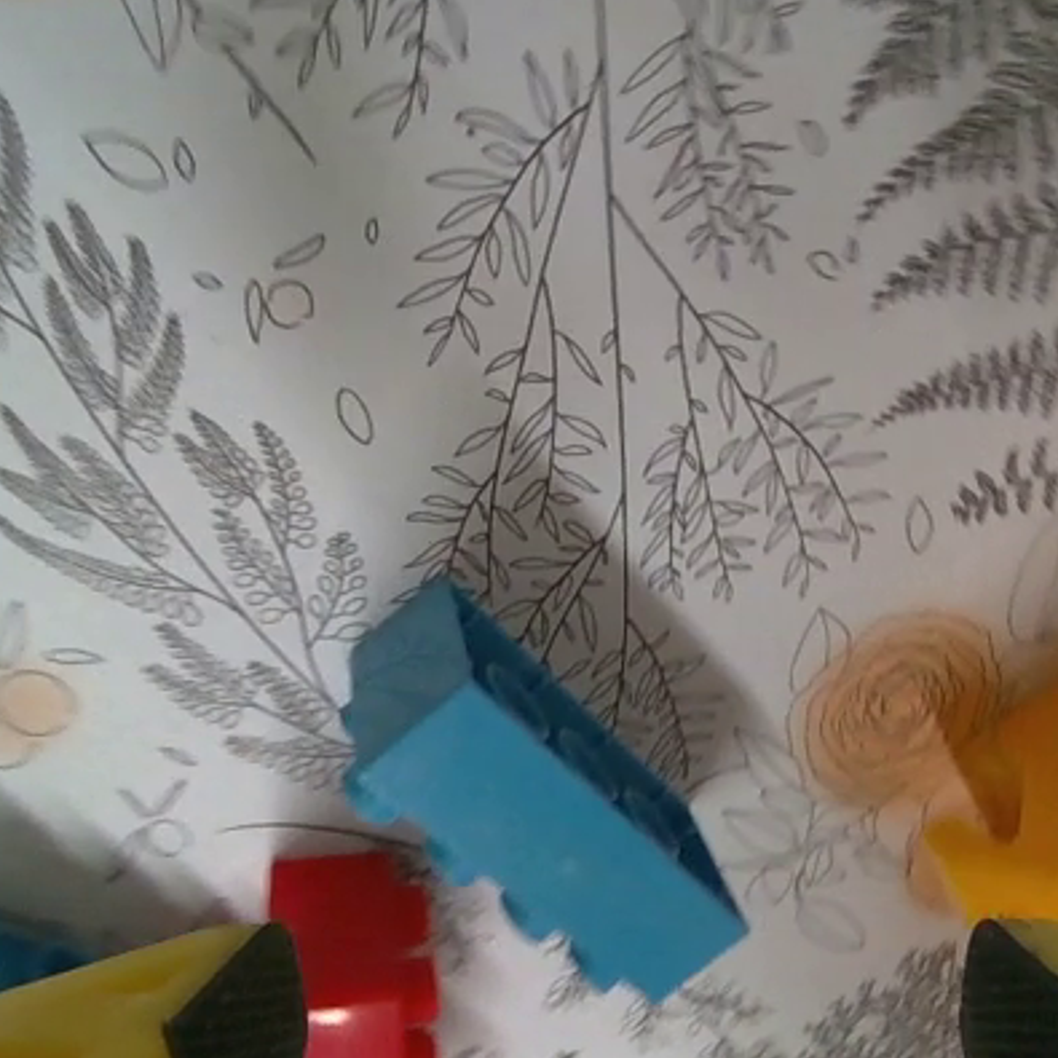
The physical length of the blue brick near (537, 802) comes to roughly 2.7 inches.
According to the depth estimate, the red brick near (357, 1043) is 5.7 inches from the camera.
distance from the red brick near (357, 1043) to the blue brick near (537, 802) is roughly 1.8 inches
